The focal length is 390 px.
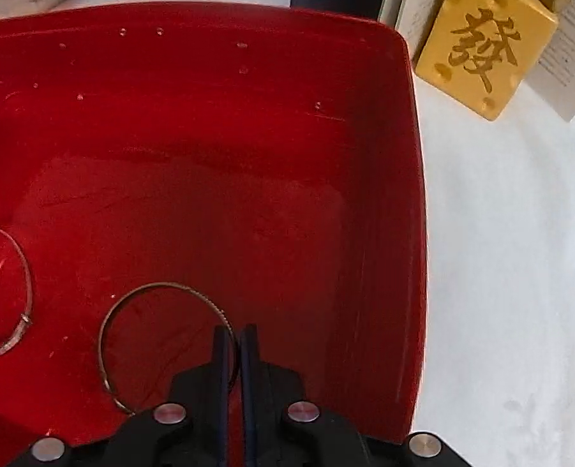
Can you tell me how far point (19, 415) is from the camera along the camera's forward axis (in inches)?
5.13

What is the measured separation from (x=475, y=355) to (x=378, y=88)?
0.127 meters

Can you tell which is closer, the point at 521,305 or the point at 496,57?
the point at 521,305

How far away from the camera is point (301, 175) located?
0.627ft

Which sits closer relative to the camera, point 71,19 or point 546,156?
point 71,19

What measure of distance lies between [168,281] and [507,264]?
6.57 inches

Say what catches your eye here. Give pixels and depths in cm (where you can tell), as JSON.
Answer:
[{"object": "red tray", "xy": [168, 56], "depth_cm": 17.8}, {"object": "gold-toned bangle", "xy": [101, 342]}, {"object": "yellow block", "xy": [482, 56], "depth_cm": 19.8}]

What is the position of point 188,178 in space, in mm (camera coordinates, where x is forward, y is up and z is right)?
(187, 27, -48)

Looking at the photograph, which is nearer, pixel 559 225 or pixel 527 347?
pixel 527 347

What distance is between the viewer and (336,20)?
14.8cm

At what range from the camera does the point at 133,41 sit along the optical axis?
0.170m

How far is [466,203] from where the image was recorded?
0.194 meters

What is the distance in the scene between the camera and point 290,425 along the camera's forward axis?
0.074 m

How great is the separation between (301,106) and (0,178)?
0.582 feet

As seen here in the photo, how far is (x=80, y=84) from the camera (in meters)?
0.199

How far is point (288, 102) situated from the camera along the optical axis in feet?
0.654

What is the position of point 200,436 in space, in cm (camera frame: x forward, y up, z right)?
(7.2, -4.2, -1.7)

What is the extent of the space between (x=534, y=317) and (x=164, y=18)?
0.232 m
